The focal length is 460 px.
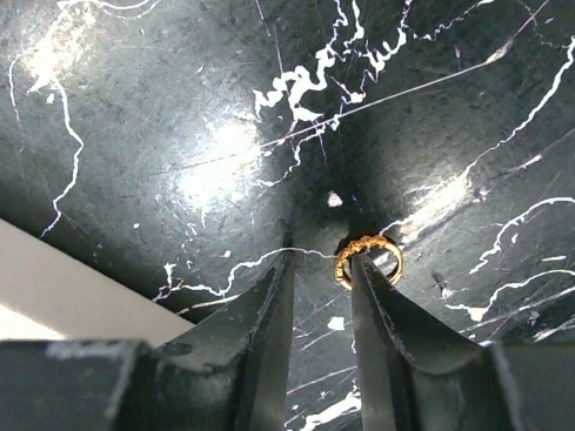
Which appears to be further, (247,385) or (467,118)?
(467,118)

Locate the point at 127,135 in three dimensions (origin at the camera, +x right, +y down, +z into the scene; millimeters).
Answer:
(-46, -23, 137)

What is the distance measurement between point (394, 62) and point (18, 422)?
0.113m

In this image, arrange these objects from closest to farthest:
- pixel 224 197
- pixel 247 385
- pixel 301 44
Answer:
1. pixel 247 385
2. pixel 301 44
3. pixel 224 197

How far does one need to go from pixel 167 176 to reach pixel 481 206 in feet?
0.315

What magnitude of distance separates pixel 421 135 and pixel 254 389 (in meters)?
0.086

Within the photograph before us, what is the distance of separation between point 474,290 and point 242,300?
88mm

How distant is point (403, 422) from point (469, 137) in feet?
0.308

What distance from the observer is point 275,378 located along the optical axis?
4.01 inches

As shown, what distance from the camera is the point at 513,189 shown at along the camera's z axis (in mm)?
134

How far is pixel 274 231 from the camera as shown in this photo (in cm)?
14.8

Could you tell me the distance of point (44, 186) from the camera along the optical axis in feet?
0.483

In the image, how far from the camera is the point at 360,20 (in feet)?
0.379

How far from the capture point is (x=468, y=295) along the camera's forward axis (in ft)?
0.503

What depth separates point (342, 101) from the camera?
0.126 metres

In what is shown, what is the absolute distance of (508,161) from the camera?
130mm

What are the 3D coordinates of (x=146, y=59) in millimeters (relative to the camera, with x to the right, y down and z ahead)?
(-38, -42, 126)

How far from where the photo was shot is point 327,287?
156mm

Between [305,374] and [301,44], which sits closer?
[301,44]

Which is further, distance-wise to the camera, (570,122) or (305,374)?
(305,374)

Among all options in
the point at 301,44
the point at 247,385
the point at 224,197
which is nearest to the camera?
the point at 247,385

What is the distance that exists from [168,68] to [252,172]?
3.7cm

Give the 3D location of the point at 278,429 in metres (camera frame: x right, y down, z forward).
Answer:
(-0.002, 0.050, 0.110)
